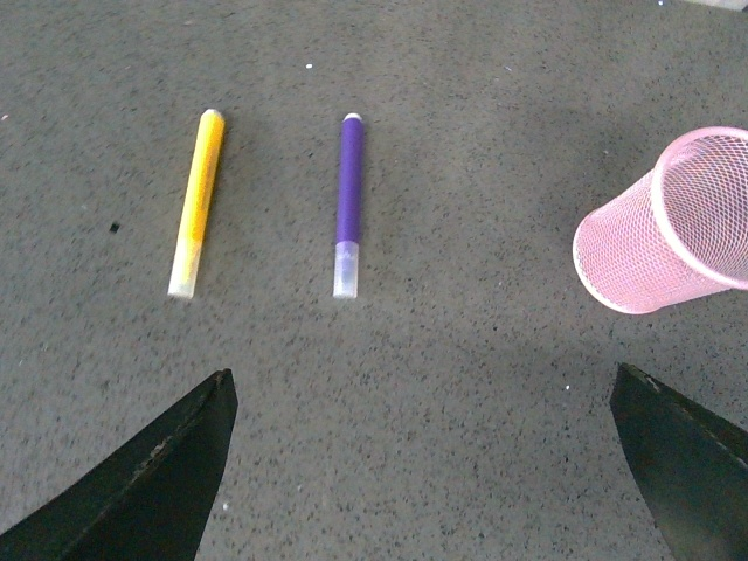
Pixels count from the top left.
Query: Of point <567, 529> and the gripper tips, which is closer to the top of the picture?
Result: the gripper tips
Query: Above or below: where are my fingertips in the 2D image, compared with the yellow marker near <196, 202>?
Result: below
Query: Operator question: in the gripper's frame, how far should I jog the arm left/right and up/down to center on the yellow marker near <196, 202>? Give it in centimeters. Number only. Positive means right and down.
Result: [-12.4, 3.5]
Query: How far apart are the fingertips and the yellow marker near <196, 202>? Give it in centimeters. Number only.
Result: 25.0
